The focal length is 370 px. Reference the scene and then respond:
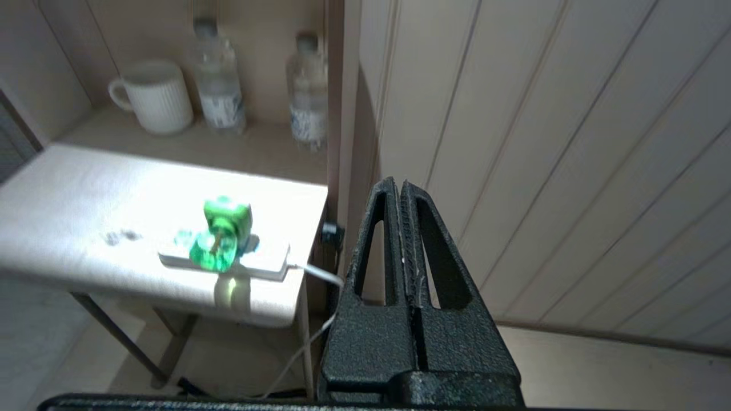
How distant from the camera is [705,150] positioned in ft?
2.340

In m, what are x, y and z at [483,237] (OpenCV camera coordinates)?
(0.312, 0.080, 0.967)

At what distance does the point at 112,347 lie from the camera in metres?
1.108

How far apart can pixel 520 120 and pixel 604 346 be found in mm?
974

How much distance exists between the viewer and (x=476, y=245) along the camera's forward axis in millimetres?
995

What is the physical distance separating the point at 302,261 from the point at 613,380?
3.972ft

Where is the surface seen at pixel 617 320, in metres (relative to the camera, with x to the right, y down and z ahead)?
(0.808, 0.364, 1.169)

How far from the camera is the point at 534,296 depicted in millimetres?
1133

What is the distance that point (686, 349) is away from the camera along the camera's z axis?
4.103 feet

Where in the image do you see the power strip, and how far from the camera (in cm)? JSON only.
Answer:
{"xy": [260, 263], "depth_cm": 47.0}

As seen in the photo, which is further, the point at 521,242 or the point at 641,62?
the point at 521,242

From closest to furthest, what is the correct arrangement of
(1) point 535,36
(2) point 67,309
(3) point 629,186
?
(1) point 535,36 < (3) point 629,186 < (2) point 67,309

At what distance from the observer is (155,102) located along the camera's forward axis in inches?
23.93

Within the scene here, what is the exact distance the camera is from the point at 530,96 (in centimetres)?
65.9

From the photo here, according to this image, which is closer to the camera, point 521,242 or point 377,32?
point 377,32

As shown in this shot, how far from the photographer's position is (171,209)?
518mm

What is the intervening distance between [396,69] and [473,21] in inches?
5.80

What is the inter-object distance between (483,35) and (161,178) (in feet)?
1.785
